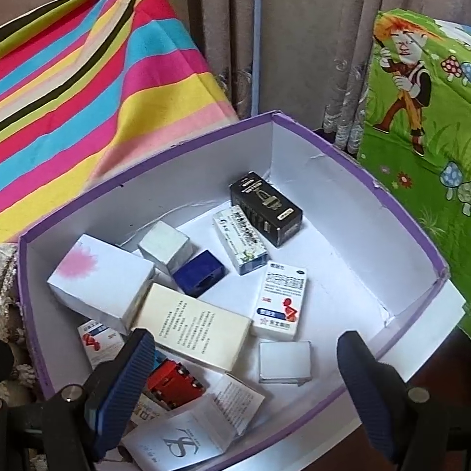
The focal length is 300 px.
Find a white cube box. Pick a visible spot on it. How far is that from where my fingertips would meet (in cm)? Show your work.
Where the fingertips would meet: pixel (249, 335), depth ~ 12.9 cm
White cube box: pixel (163, 244), depth ~ 30.9 cm
Ahead = object depth - fingertip depth = 30.9 - 12.9 = 18.0 cm
Right of the fingertips ~ -8.7 cm
Down from the fingertips ~ -4.5 cm
Distance = sqrt(ahead**2 + right**2 + down**2) = sqrt(18.0**2 + (-8.7)**2 + (-4.5)**2) = 20.5 cm
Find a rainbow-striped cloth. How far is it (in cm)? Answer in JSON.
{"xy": [98, 80], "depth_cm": 33.3}
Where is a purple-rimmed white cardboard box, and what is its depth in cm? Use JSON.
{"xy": [374, 268], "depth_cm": 29.8}
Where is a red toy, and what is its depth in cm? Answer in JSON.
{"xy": [169, 384], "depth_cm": 23.1}
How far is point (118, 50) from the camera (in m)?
0.328
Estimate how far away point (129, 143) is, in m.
0.256
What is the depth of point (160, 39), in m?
0.278
